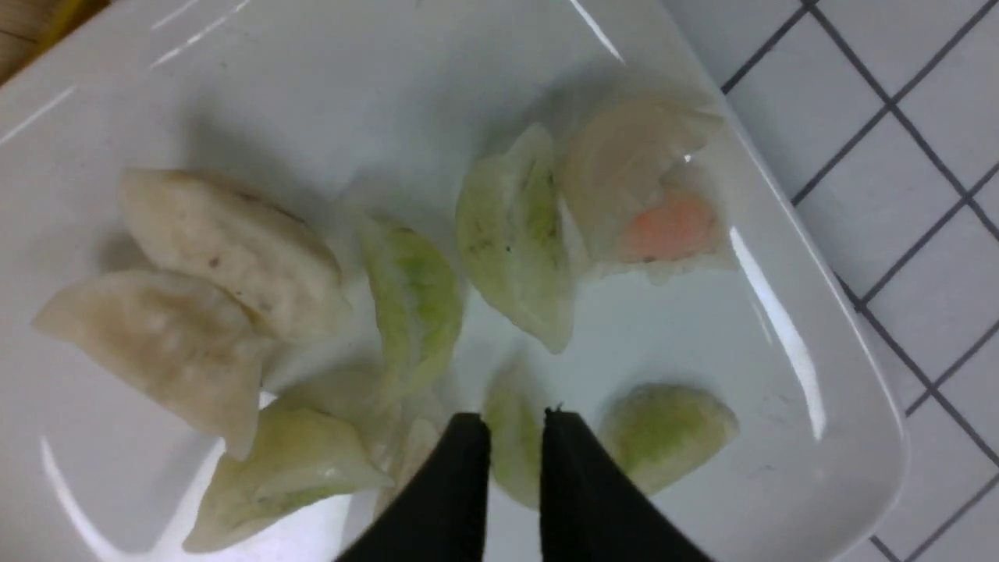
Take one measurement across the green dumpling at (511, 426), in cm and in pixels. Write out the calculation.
True span: about 4.0 cm
Opposite edges: (502, 369), (525, 506)
Span in the image = sqrt((525 - 502)^2 + (506 - 369)^2) = 139 px
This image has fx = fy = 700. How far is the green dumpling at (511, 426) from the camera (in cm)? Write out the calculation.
Distance from the camera = focal length * true span / span in the image = 700 * 4.0 / 139 = 20.1 cm
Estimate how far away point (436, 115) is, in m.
0.186
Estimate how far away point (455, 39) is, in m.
0.183
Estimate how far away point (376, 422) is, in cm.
18.3
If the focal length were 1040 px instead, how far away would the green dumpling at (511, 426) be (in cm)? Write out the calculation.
Distance from the camera = focal length * true span / span in the image = 1040 * 4.0 / 139 = 29.9 cm
